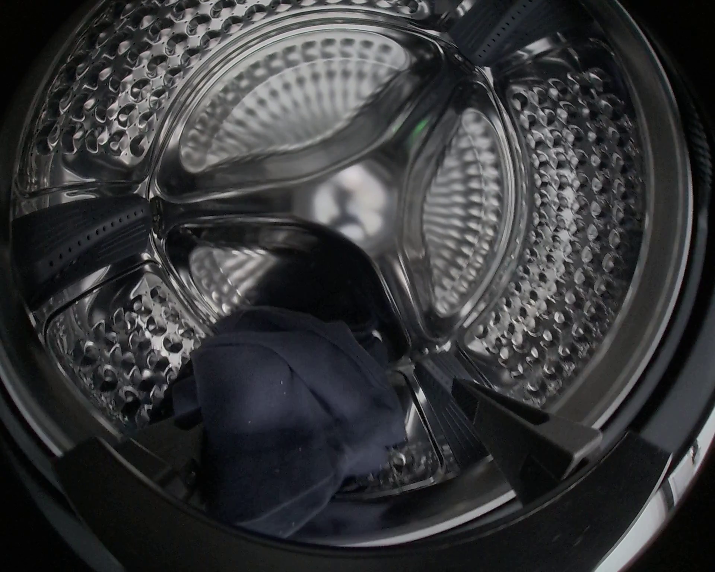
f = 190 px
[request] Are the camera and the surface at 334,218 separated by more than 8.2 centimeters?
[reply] Yep
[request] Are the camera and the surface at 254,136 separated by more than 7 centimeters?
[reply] Yep
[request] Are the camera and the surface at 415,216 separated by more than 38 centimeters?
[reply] Nope
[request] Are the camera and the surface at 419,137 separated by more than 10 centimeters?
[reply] Yep
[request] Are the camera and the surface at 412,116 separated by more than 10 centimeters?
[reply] Yep
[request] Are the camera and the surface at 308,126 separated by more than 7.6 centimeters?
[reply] Yep
